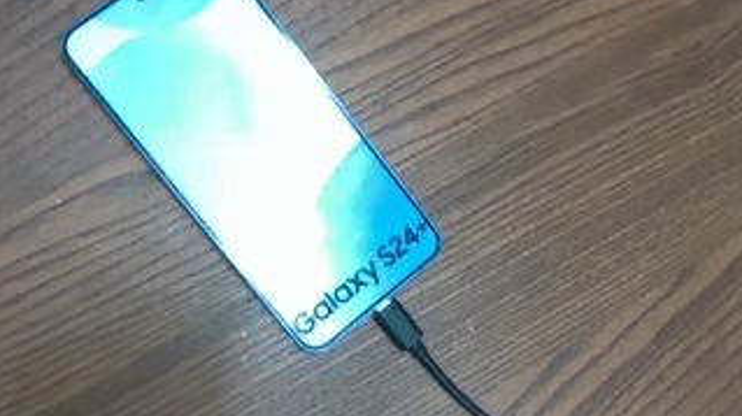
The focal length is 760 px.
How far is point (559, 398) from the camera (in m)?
0.35
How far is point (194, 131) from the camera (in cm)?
29.9
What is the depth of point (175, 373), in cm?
30.6
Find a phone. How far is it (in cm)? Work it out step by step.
Location: (210, 87)
Opposite edges: (182, 202), (328, 87)
Size in pixels = sqrt((328 - 182)^2 + (202 - 87)^2) = 186 px
True size: about 7.6 cm
Distance from the camera = focal length * true size / size in pixels = 760 * 7.6 / 186 = 31.1 cm
